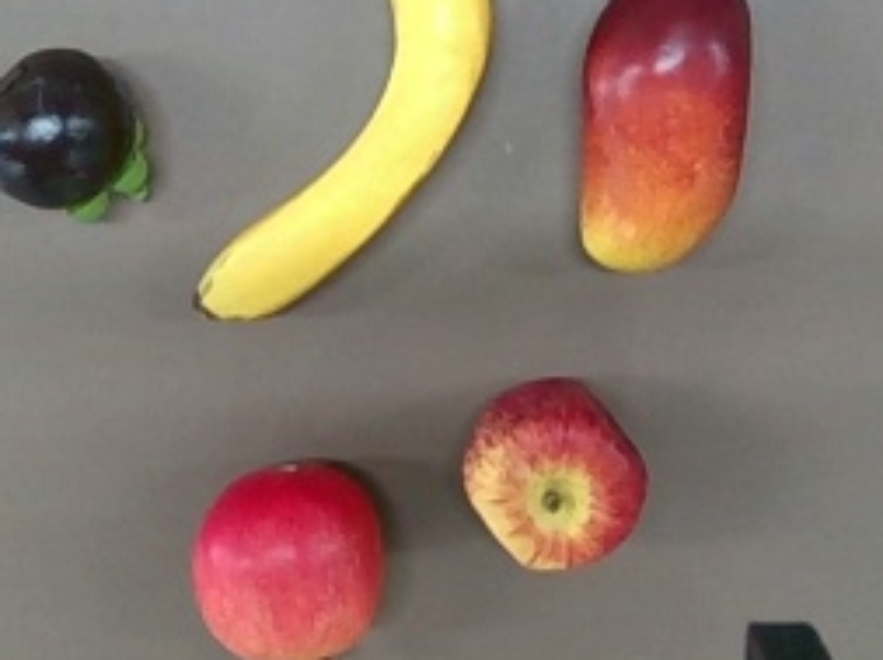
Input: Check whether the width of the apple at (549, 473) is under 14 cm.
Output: yes
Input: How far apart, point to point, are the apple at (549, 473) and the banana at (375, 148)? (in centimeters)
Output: about 14.0 cm
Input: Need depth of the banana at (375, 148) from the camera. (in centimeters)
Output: about 52.3 cm
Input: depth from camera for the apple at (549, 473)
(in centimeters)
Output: about 51.1 cm
